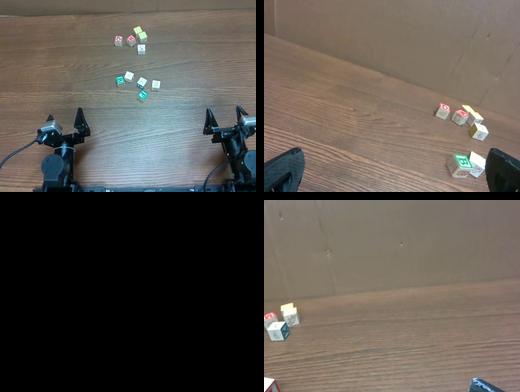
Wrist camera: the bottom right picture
Query: is the brown cardboard wall @ (414, 230) nearer to camera compared to the spot at (460, 381)
Write 1 for yes and 0 for no.
Result: 0
Query: What's the distance between the spot at (458, 389) and the brown cardboard wall @ (414, 230)? Tell me briefly.
Result: Around 38.4 centimetres.
Query: How far into the scene is the spot at (462, 267), counting from the camera? Tell me briefly.
Result: 61.2 centimetres.
Query: If you measured from the camera, would the spot at (458, 389) or the spot at (448, 263) be closer? Tell me briefly.
Result: The spot at (458, 389) is in front.
Query: How far does the camera sit from the spot at (386, 252)? Tell me briefly.
Result: Its depth is about 59.2 centimetres.
Query: depth from camera for the spot at (311, 254)
Tell me briefly.
Result: The camera is 59.0 centimetres from the spot at (311, 254).
Query: How far into the scene is the spot at (399, 310), counting from the camera? Tell me briefly.
Result: That's 51.8 centimetres.
